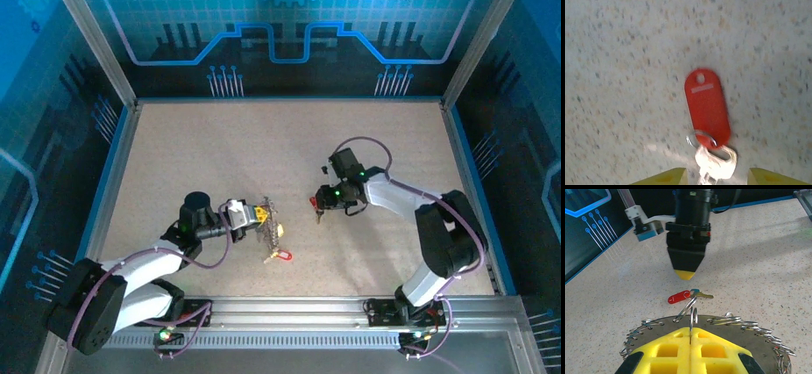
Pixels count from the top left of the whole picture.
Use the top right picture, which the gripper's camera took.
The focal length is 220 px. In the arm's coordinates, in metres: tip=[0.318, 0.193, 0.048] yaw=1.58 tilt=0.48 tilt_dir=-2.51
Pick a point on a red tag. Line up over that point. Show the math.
Red tag: at (708, 106)
Spot straight below the gripper: (734, 152)
Gap right in the picture: about -0.015 m
Gap up in the picture: about 0.026 m
Picture right, in the arm's axes = (cos(yaw), sin(yaw)) = (cos(1.58), sin(1.58)) = (-0.009, 1.000)
Picture up, in the arm's axes = (-sin(yaw), cos(yaw)) = (-1.000, -0.009)
Move = gap right * picture right + gap up * picture up = -0.015 * (-0.009, 1.000) + 0.026 * (-1.000, -0.009) = (-0.026, -0.015) m
Goal = tip + move = (0.318, 0.193) + (-0.026, -0.015) = (0.292, 0.178) m
Length of the move = sqrt((-0.026)^2 + (-0.015)^2) = 0.030 m
Already lined up (within 0.02 m)? 0.030 >= 0.02, so no
